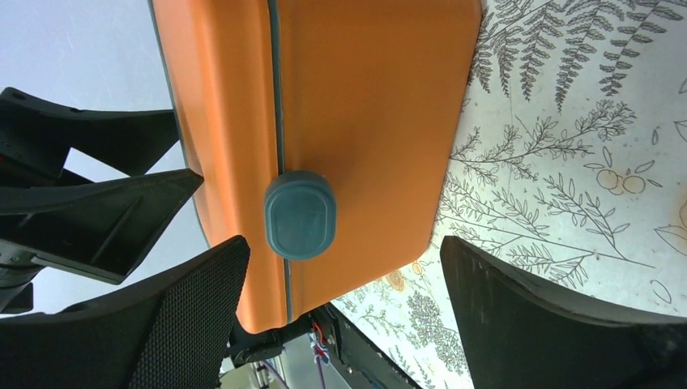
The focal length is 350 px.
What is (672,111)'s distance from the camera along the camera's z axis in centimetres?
13.8

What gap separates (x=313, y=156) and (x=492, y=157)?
11.4 centimetres

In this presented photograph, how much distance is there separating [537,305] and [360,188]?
0.136m

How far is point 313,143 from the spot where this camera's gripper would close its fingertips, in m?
0.051

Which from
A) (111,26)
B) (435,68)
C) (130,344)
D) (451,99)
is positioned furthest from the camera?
(111,26)

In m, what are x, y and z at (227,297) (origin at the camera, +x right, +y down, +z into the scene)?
(-0.042, 0.034, 0.121)

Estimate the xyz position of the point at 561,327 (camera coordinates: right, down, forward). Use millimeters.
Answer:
(41, 24, 66)

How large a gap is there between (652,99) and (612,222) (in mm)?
58

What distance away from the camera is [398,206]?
235 mm

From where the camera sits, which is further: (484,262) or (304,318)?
(304,318)

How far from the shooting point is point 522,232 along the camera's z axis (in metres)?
0.211

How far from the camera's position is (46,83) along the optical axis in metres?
0.592

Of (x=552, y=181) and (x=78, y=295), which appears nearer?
(x=552, y=181)

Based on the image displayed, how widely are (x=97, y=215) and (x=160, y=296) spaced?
16.1 cm

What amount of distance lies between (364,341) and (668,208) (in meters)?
0.371

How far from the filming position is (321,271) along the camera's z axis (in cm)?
22.1

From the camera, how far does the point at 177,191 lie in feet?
0.715

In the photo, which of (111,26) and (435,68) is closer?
(435,68)

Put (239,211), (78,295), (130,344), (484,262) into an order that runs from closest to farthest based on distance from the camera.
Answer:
1. (130,344)
2. (484,262)
3. (239,211)
4. (78,295)

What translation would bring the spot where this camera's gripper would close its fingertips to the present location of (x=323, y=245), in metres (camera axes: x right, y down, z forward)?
(-0.011, 0.005, 0.030)

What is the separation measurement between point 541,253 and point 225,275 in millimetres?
176

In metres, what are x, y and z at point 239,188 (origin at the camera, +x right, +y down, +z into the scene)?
(-0.050, -0.005, 0.162)

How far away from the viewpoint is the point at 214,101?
0.141 m

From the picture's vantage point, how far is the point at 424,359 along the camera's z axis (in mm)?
339

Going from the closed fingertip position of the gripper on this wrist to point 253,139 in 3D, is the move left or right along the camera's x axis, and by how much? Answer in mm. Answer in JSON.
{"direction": "left", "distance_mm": 39}

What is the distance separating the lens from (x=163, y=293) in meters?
0.083

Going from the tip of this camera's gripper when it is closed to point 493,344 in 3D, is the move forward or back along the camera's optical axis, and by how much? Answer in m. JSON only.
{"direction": "back", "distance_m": 0.053}
